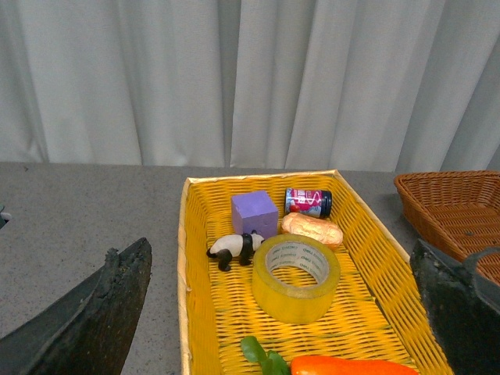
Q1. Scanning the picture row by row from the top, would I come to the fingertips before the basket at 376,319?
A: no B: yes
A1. B

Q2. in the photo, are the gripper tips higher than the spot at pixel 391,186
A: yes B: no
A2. B

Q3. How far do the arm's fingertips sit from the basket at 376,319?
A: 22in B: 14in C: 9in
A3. B

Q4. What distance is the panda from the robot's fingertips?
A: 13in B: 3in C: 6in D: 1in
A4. A

